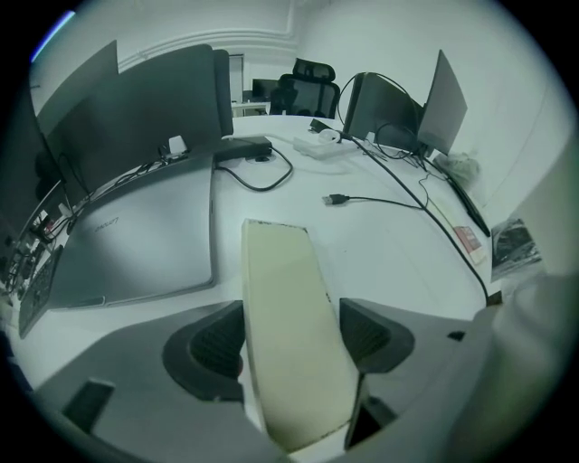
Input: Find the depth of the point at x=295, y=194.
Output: 20.1 cm.
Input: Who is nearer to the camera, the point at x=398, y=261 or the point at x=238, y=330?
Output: The point at x=238, y=330.
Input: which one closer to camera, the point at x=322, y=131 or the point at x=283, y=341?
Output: The point at x=283, y=341.
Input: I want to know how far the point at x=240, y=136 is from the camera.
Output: 37.5 cm.
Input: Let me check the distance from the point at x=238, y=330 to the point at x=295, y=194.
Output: 18.0 cm.
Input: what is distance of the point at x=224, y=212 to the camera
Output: 16.7 cm.
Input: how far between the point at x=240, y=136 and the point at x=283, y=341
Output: 51.6 cm.
